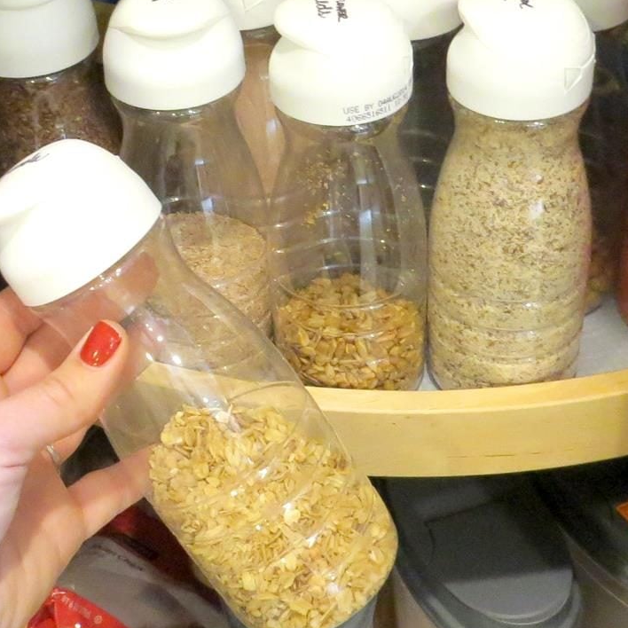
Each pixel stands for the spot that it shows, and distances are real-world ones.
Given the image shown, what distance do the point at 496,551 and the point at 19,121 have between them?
1.42ft

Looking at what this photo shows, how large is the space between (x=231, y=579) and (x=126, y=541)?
34 cm

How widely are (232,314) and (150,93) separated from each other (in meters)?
0.13

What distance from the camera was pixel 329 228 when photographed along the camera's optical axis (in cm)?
63

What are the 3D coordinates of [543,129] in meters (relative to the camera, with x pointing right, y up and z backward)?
(0.11, 0.09, -0.52)

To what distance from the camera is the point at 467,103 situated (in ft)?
1.64

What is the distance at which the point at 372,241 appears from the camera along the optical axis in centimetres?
62

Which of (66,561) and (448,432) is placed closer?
(448,432)

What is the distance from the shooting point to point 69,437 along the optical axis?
0.66 metres

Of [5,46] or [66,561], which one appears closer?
[5,46]

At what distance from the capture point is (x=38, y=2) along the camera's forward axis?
22.0 inches

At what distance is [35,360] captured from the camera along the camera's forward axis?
0.64m

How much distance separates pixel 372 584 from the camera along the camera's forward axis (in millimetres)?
575

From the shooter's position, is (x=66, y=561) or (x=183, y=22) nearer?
(x=183, y=22)

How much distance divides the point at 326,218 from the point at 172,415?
0.48 feet

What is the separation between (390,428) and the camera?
21.9 inches

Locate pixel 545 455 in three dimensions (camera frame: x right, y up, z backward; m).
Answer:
(0.12, -0.07, -0.57)

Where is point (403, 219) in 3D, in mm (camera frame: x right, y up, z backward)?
(51, 54, -615)

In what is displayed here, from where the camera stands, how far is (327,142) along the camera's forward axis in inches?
23.3

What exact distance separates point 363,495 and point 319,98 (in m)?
0.21

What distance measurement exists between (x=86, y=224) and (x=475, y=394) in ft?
0.73
